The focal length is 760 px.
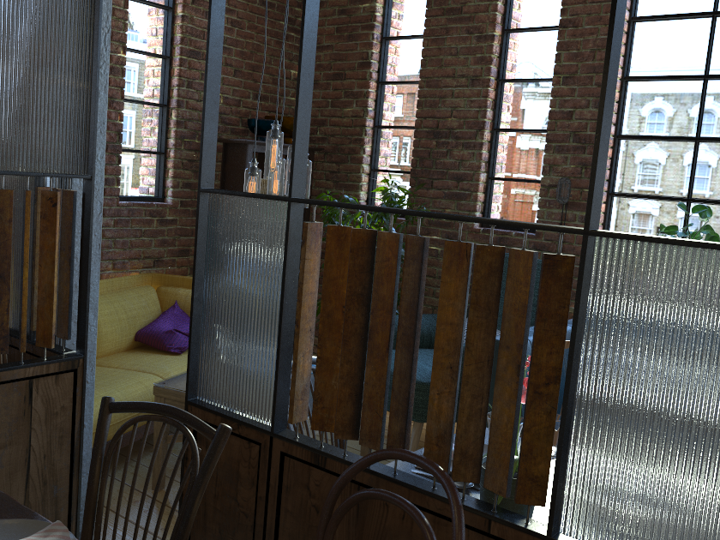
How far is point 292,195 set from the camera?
72.3 inches

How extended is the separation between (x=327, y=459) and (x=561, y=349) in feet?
2.11

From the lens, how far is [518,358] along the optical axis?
1.52 m

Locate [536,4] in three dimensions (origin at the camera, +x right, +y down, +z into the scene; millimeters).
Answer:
(1080, -1640, 4738)

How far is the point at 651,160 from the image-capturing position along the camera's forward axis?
4.54 m

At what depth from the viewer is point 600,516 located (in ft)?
4.79

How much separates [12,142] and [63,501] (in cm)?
120

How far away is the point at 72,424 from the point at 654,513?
1.82 meters

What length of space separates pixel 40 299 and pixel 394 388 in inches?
49.9

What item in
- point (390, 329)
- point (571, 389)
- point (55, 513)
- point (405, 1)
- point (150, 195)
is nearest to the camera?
point (571, 389)

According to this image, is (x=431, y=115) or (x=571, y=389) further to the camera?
(x=431, y=115)

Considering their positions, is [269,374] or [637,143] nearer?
[269,374]

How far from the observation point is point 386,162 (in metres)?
5.44

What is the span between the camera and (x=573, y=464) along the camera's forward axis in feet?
4.87

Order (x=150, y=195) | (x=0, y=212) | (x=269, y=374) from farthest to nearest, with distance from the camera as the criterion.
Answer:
(x=150, y=195) > (x=0, y=212) > (x=269, y=374)

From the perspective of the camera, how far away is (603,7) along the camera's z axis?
4360 millimetres

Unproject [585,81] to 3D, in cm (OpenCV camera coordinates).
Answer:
(129, -108, 444)

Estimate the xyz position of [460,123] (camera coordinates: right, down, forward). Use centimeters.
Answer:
(64, -95, 492)

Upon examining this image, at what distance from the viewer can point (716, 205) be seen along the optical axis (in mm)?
4348

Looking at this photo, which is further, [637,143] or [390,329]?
[637,143]

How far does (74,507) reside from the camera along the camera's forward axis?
8.24 feet

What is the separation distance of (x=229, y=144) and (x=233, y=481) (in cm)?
340

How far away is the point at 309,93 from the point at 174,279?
10.5 feet
